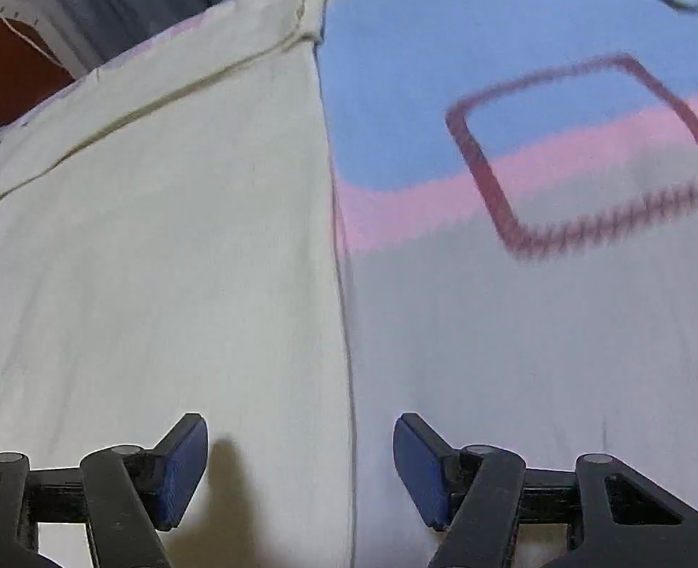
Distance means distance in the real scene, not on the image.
<question>How far is the spot at pixel <645, 253> away from the spot at pixel <585, 245>?</question>
<answer>It comes to 2.5 centimeters.</answer>
<question>Is the spot at pixel <639, 298> more than 40 centimeters from where the picture was taken? (yes/no)</question>
<answer>no</answer>
<question>Distance of the spot at pixel <585, 245> from the lens?</question>
<answer>That's 19.5 centimeters.</answer>
<question>Who is nearer to the camera, the spot at pixel <379, 533> or the spot at pixel <295, 29>?</question>
<answer>That would be the spot at pixel <379, 533>.</answer>
